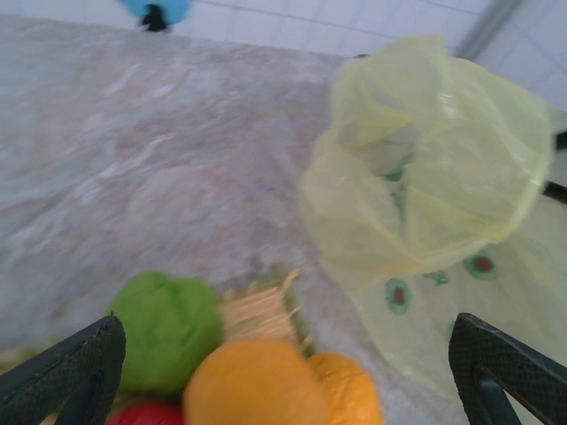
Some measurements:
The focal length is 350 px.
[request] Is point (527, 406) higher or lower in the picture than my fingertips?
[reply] lower
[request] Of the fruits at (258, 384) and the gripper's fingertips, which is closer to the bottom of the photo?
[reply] the fruits at (258, 384)
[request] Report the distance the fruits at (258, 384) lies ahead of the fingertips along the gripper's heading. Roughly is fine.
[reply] 27 millimetres
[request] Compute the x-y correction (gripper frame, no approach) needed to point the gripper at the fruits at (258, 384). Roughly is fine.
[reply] 12 millimetres to the left, then 58 millimetres down
